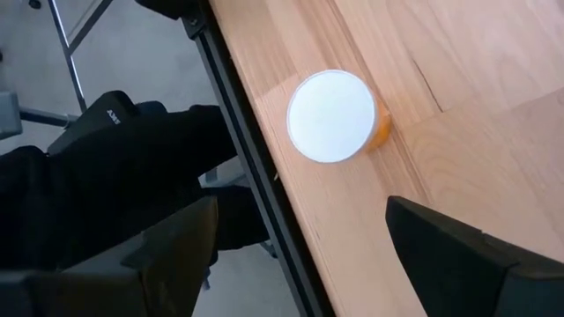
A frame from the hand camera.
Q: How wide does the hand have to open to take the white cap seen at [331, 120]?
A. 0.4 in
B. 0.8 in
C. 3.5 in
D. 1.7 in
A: D
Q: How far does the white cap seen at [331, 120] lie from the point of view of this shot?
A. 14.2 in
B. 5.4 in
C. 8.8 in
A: B
